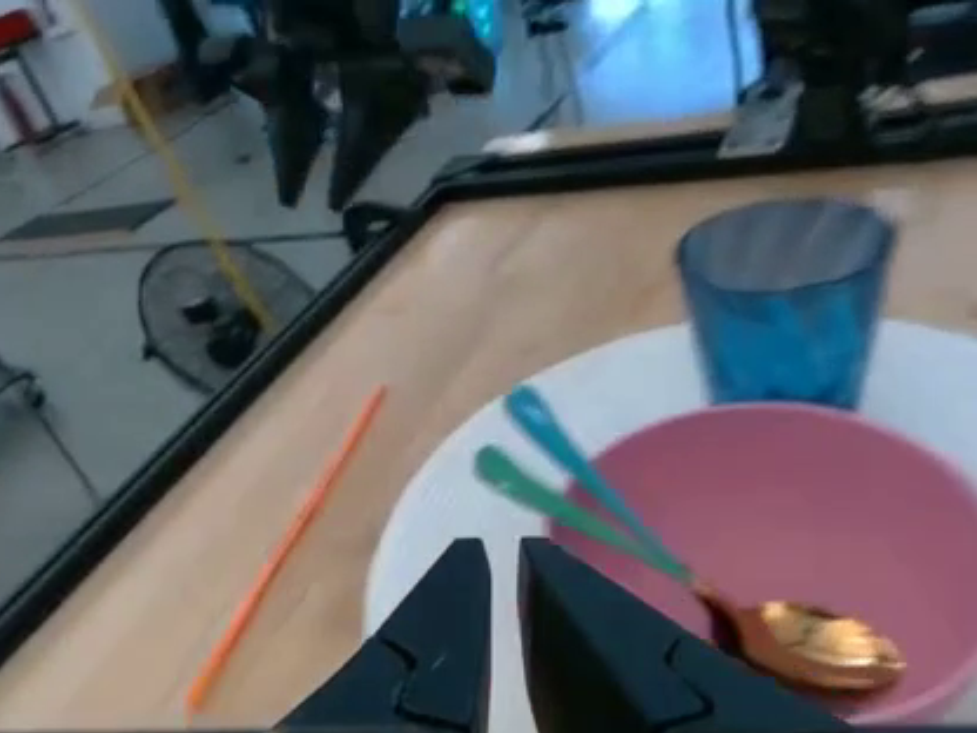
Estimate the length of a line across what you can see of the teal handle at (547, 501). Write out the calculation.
True span: about 8.2 cm
Edges: (475, 455), (650, 566)
Apparent span = sqrt((650 - 475)^2 + (566 - 455)^2) = 207 px
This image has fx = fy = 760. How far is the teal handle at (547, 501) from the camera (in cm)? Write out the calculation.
Distance from the camera = focal length * true span / apparent span = 760 * 8.2 / 207 = 30.1 cm
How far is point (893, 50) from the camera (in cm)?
57.1
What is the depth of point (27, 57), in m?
5.46
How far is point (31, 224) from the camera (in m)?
4.97
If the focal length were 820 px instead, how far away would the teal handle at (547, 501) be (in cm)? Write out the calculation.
Distance from the camera = focal length * true span / apparent span = 820 * 8.2 / 207 = 32.5 cm
